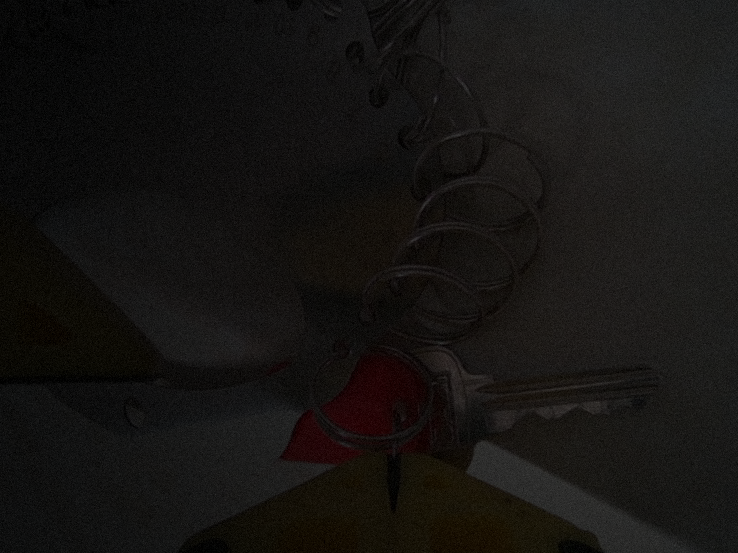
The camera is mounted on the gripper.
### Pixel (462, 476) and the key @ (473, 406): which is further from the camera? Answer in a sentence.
The key @ (473, 406) is further.

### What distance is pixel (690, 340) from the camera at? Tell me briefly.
Looks like 8 cm.

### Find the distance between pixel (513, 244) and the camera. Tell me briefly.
Around 9 cm.

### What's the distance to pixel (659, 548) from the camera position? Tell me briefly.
Maybe 9 cm.

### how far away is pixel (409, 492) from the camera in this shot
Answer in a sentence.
I'd estimate 8 cm.

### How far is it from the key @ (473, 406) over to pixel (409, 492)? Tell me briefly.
About 3 cm, straight-line.

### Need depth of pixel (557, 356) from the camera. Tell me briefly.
Somewhere near 9 cm.

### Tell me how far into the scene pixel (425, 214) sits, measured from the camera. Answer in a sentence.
Its depth is about 10 cm.

